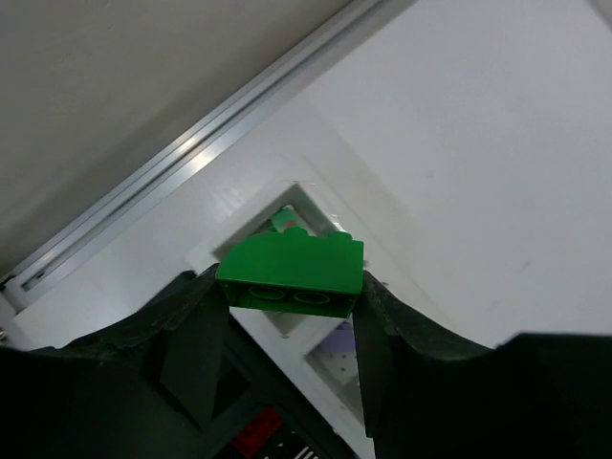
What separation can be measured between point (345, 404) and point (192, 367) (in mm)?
186

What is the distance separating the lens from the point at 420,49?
1.355 ft

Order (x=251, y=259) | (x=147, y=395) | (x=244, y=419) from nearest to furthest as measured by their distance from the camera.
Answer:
(x=147, y=395) → (x=251, y=259) → (x=244, y=419)

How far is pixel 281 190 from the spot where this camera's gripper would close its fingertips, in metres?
0.116

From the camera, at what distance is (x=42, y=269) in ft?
1.254

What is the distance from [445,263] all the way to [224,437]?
272 mm

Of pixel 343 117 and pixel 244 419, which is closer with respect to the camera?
pixel 244 419

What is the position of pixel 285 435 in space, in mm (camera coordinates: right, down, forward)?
(-18, 181, 333)

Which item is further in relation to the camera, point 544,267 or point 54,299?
point 544,267

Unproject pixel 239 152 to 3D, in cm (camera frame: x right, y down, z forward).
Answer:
(-6.9, -8.3, 38.7)

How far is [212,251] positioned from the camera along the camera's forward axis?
0.248 m

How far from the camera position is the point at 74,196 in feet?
1.224

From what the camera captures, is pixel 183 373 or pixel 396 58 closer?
pixel 183 373

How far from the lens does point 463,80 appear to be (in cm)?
41.5

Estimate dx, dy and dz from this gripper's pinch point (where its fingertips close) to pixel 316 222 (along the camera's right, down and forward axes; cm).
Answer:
(1.4, -2.5, 13.4)

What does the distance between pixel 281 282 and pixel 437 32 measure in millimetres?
411

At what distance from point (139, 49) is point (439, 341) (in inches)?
11.49

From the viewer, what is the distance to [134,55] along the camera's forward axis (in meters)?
0.273

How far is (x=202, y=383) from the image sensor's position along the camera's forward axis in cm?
10.1

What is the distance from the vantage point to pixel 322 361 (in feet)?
1.161

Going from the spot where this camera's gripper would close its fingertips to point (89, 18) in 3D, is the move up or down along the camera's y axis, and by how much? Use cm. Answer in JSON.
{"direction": "up", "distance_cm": 14.6}

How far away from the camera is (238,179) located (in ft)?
1.259

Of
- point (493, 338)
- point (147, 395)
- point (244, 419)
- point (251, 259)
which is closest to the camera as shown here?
point (147, 395)

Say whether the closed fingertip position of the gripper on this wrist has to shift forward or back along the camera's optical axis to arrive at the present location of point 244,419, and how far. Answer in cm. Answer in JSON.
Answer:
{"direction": "forward", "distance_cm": 9.2}

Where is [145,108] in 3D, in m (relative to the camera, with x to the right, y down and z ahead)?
(-0.144, -0.112, 0.336)

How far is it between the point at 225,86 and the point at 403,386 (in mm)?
396

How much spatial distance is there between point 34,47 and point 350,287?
9.08 inches
